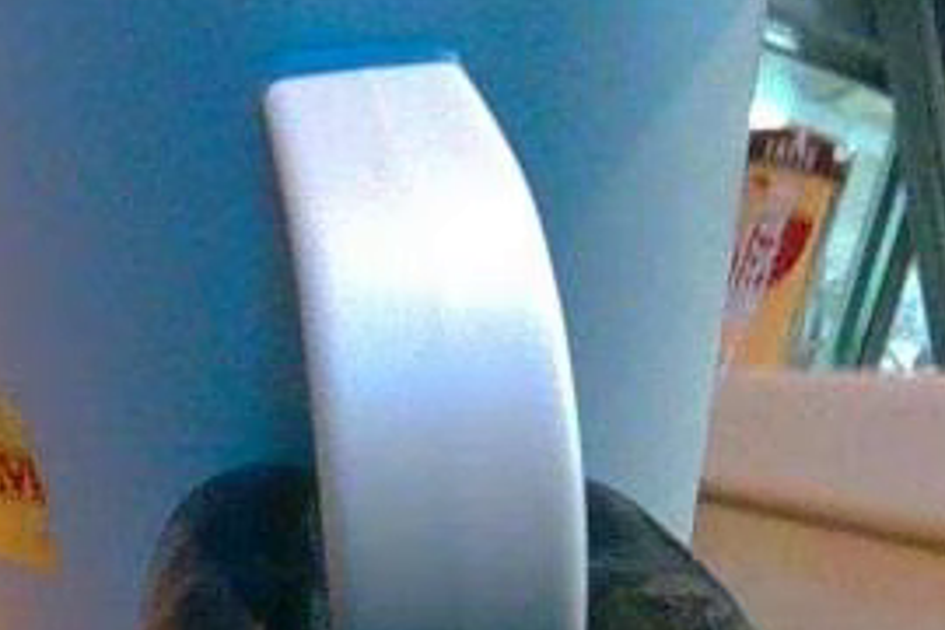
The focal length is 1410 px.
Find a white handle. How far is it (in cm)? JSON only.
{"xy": [446, 421], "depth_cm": 7.0}
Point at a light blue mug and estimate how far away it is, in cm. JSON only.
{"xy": [295, 61], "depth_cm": 8.9}
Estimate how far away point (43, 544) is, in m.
0.12
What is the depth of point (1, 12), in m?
0.09
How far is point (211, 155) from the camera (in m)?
0.09
